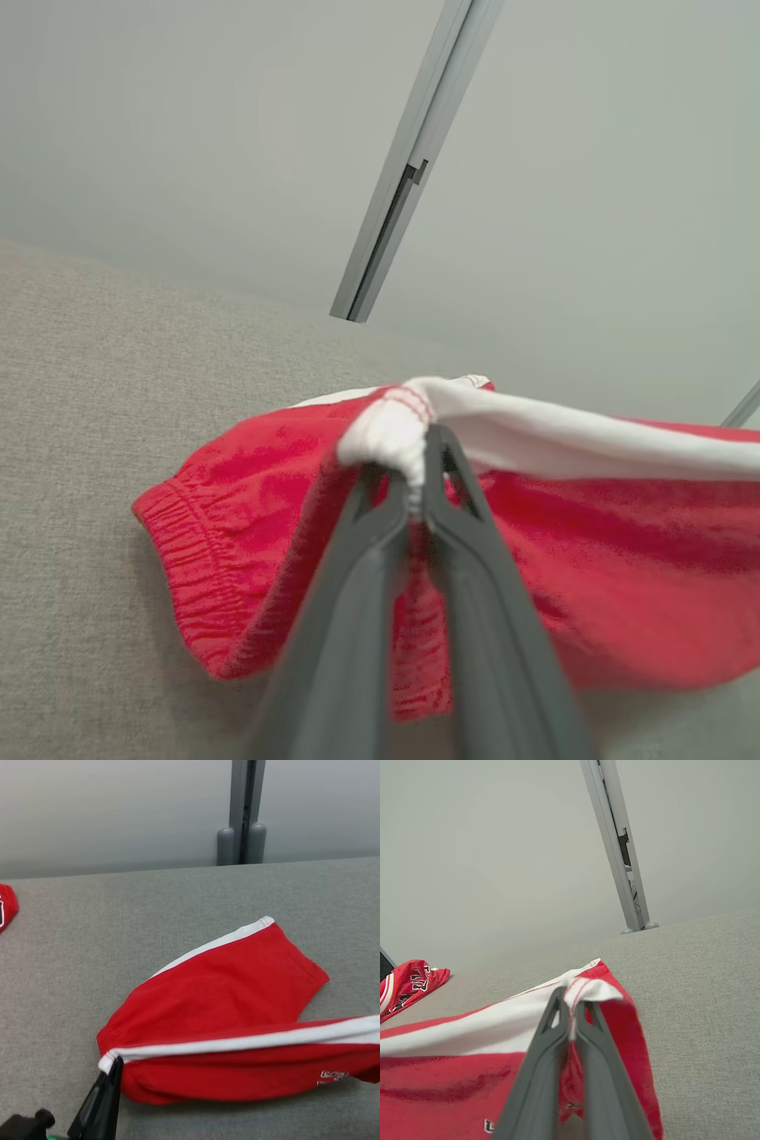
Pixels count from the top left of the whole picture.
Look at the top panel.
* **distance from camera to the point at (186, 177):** 63.1 cm.
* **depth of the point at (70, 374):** 26.8 cm.
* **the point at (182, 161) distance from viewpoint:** 61.9 cm.
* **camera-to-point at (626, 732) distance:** 21.8 cm.
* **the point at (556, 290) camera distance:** 86.8 cm.
